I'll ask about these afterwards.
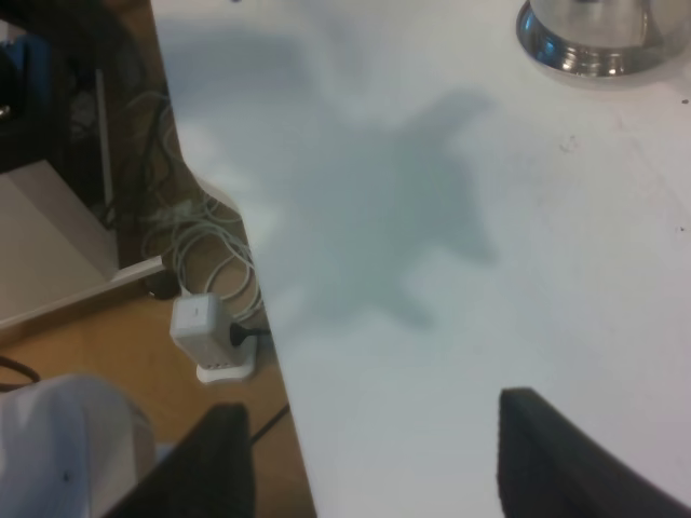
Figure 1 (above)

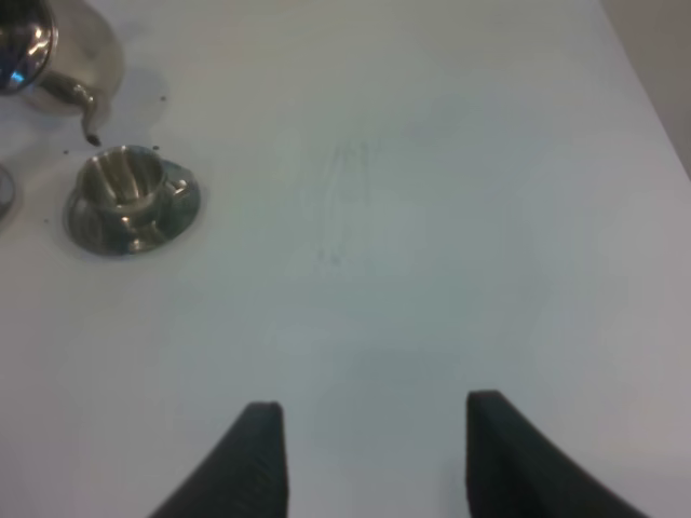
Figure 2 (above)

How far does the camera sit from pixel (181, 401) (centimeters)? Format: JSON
{"estimate_cm": 40.1}

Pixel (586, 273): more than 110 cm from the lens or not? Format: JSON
{"estimate": false}

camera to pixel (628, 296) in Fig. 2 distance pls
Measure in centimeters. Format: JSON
{"estimate_cm": 45.6}

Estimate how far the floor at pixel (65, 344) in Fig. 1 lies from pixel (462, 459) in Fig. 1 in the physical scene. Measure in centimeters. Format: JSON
{"estimate_cm": 119.4}

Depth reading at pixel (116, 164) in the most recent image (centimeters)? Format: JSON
{"estimate_cm": 45.2}

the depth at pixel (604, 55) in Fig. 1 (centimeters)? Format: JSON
{"estimate_cm": 34.6}

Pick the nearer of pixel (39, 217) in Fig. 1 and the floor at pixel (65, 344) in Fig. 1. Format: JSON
{"estimate": "pixel (39, 217) in Fig. 1"}

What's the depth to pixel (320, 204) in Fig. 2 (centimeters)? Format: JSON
{"estimate_cm": 50.1}

